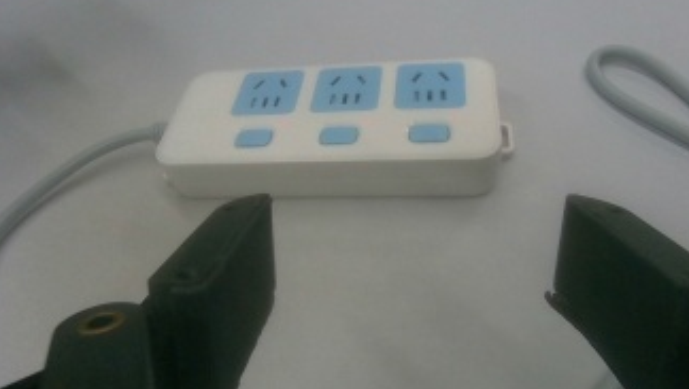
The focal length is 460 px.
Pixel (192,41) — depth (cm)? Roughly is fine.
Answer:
34 centimeters
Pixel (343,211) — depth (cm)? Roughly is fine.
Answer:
23 centimeters
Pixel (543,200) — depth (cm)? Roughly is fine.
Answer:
21 centimeters
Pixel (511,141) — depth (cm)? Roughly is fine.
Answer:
23 centimeters
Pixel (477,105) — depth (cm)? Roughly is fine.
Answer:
21 centimeters
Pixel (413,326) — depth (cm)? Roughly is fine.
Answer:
18 centimeters
